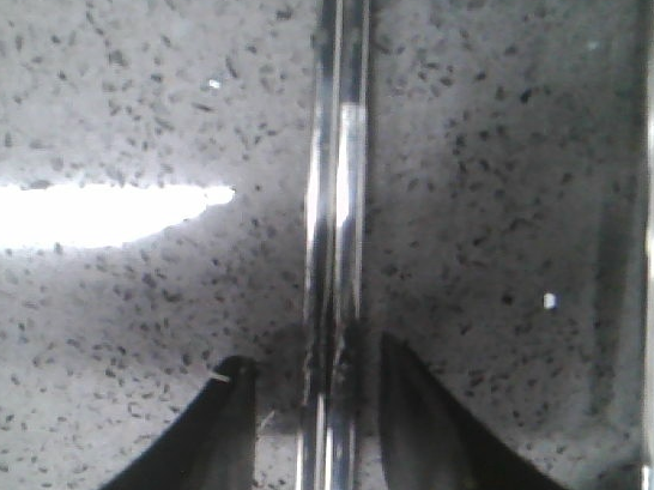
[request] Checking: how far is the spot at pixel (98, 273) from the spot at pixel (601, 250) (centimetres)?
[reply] About 10.3 centimetres, straight-line.
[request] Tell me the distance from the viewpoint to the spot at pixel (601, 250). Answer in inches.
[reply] Looks like 4.9 inches.
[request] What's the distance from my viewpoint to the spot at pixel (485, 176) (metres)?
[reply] The spot at pixel (485, 176) sits about 0.118 metres away.
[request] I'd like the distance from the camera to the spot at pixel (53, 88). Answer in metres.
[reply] Its depth is about 0.109 metres.
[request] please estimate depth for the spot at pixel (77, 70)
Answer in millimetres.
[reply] Depth: 108 millimetres.
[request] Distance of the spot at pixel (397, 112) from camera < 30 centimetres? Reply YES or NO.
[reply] YES
